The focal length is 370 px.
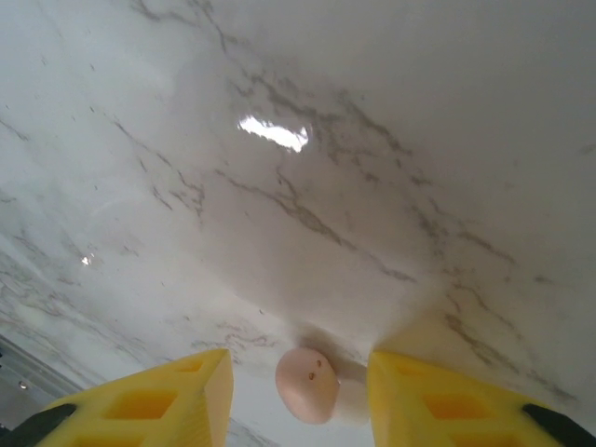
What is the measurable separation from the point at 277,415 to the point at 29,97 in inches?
5.07

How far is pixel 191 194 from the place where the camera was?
0.087 m

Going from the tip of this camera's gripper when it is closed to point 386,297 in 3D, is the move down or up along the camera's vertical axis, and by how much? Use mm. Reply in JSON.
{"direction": "up", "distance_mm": 20}

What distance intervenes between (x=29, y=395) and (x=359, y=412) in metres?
0.404

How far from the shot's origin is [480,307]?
0.069 meters

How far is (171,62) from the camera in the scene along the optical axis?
69mm

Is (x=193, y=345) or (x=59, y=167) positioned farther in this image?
(x=193, y=345)

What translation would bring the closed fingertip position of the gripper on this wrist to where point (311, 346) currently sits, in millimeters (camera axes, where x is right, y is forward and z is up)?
(3, 9, 2)

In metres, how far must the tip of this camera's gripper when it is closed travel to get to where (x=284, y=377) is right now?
0.006

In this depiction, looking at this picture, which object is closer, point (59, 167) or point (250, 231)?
point (250, 231)

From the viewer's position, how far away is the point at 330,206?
0.235ft

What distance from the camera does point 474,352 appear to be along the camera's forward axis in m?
0.077

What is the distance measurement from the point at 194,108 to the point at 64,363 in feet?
0.784

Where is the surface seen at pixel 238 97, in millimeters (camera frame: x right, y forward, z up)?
(-11, 67, 23)

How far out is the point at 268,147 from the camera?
0.070m

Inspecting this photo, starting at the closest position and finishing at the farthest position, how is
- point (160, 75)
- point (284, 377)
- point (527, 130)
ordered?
1. point (527, 130)
2. point (160, 75)
3. point (284, 377)

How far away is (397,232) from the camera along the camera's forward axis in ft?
0.223

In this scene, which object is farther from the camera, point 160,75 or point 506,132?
point 160,75

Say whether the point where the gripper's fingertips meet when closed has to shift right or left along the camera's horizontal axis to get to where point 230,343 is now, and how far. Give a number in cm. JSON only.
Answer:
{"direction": "left", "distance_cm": 2.3}

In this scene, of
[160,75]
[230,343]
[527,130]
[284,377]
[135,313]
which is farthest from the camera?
[135,313]

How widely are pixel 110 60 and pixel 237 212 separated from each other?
0.041m

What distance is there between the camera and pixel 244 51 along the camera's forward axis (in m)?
0.061

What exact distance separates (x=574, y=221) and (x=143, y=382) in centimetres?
7.9

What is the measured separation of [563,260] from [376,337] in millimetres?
43

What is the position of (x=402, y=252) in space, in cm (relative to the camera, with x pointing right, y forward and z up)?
(2.0, 7.0, -0.5)

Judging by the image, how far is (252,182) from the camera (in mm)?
77

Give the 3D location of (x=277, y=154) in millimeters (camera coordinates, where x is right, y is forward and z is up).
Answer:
(-4, 70, 14)
